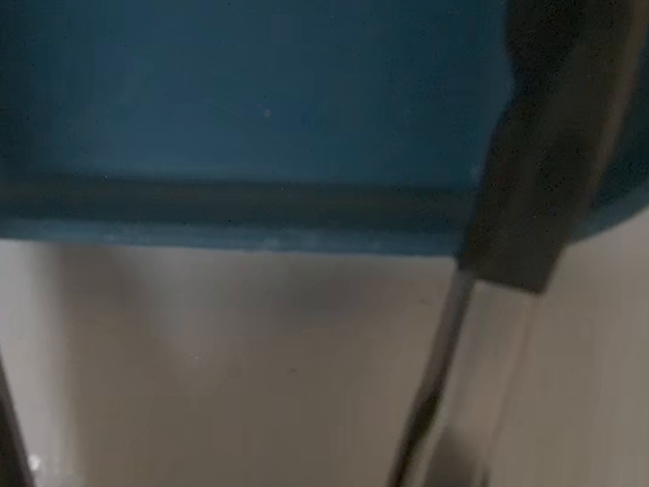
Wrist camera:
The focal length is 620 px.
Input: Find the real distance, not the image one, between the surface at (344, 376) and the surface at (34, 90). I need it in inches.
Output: 2.5
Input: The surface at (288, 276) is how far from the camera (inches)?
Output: 3.9
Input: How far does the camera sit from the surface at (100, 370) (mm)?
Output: 95
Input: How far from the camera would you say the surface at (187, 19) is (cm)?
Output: 9.3
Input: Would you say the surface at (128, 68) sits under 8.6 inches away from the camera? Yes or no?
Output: Yes.
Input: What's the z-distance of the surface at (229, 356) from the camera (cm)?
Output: 9.7
